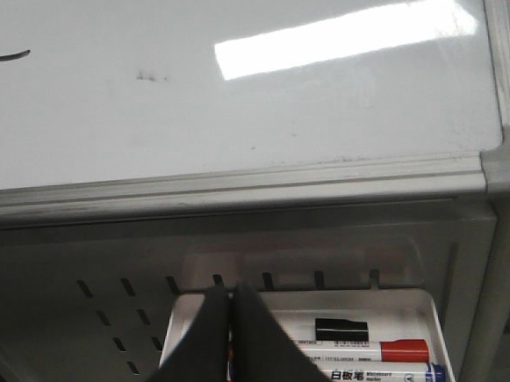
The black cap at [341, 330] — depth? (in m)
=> 0.321 metres.
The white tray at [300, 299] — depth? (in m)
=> 0.344 metres.
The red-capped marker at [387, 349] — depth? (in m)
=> 0.304 metres.
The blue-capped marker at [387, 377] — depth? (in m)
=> 0.292 metres.
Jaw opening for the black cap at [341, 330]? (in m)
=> 0.015 metres.
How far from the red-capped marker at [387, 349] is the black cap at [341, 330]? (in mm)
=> 34 millimetres.
